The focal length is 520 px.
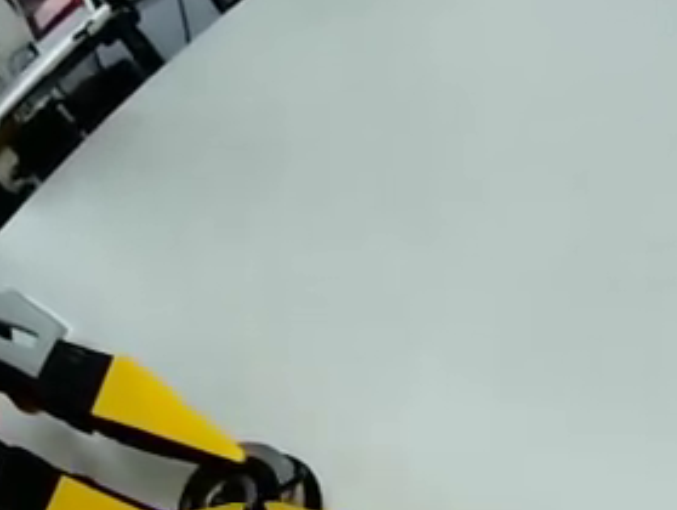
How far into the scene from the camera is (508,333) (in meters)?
0.157

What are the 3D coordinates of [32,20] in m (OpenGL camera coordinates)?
(-0.533, 0.429, -0.731)

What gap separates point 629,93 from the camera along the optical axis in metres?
0.203

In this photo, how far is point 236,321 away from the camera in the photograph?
0.217 m

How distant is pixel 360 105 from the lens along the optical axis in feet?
0.996

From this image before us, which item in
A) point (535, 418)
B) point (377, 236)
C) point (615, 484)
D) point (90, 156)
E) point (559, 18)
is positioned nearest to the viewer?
point (615, 484)

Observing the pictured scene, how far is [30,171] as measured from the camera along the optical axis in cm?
324.8

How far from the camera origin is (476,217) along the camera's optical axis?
198 millimetres

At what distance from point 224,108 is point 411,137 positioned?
210 millimetres

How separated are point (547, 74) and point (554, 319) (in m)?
0.150

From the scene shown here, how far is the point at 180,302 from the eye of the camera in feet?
0.804

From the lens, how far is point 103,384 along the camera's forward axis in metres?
0.139

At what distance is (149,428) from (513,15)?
0.318 metres

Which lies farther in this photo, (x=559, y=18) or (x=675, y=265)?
(x=559, y=18)

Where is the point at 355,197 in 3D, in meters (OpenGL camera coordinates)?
(0.008, 0.027, -0.241)

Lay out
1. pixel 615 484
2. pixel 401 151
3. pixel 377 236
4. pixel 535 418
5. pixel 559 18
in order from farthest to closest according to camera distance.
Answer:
1. pixel 559 18
2. pixel 401 151
3. pixel 377 236
4. pixel 535 418
5. pixel 615 484

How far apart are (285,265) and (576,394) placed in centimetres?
13.8

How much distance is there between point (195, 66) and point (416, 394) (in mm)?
519

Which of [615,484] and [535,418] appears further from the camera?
[535,418]

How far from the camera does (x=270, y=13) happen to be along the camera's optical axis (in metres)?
0.576

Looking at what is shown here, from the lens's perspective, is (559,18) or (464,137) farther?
(559,18)

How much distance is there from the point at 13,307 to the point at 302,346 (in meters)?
0.107

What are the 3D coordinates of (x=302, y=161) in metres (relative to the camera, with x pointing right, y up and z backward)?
(-0.020, 0.053, -0.287)
